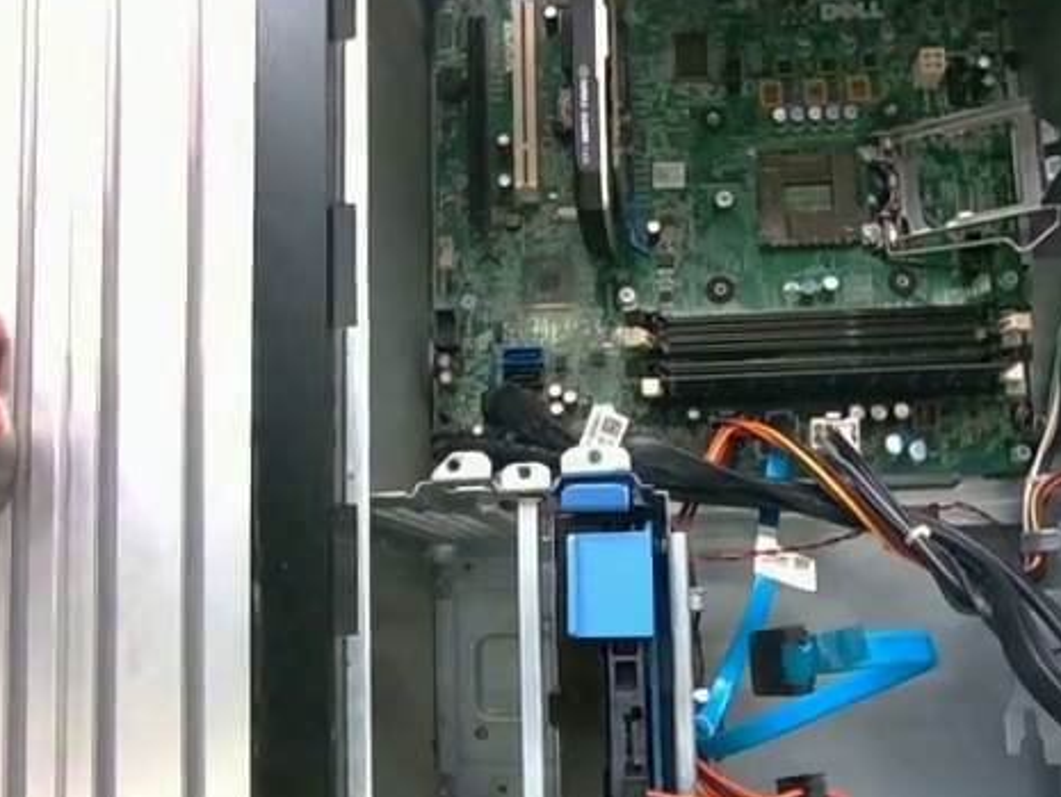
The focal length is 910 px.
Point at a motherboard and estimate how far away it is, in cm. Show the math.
Position in the image: (749, 195)
Edge pixels: (436, 228), (1050, 228)
Apparent span = 1050 - 436 = 614 px
Real span ≈ 24.8 cm
Depth = focal length × real span / apparent span = 910 × 24.8 / 614 = 36.8 cm
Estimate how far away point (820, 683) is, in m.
0.28
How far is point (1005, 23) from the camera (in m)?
0.38
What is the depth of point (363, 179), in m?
0.23
